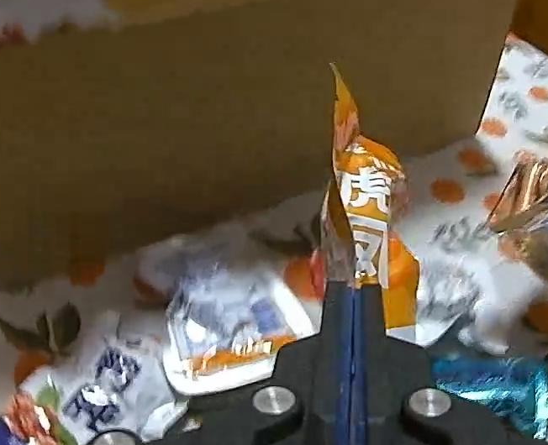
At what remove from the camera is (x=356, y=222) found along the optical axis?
14.1 centimetres

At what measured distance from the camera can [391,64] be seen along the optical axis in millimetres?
241

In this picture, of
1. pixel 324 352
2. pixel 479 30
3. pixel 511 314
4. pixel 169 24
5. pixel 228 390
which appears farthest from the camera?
pixel 479 30

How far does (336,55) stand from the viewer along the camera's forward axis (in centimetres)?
22.2

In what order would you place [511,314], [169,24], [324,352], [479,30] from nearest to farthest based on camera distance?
1. [324,352]
2. [169,24]
3. [511,314]
4. [479,30]

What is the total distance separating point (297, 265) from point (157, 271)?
6.8 cm

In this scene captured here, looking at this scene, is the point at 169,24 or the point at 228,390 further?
the point at 228,390

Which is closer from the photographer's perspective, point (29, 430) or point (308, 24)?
point (29, 430)

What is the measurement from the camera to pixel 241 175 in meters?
0.253

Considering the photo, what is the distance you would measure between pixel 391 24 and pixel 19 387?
23.6cm

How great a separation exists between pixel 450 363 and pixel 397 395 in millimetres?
123

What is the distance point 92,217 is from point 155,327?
0.057m

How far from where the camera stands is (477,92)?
0.949 feet

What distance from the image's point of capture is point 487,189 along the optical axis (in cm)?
28.7

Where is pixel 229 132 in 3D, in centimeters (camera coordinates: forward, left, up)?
(22.8, 2.0, 4.0)

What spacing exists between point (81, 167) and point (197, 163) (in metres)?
0.054

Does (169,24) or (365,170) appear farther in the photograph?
(169,24)

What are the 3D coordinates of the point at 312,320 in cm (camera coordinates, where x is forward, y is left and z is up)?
(22.8, -1.6, -4.4)

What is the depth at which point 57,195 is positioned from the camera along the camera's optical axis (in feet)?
0.688

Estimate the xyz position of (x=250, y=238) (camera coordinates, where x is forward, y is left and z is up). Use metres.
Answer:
(0.263, 0.012, -0.008)

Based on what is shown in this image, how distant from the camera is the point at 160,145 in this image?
0.708 feet

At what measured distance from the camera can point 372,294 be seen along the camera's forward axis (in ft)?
0.382

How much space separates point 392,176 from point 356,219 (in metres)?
0.025
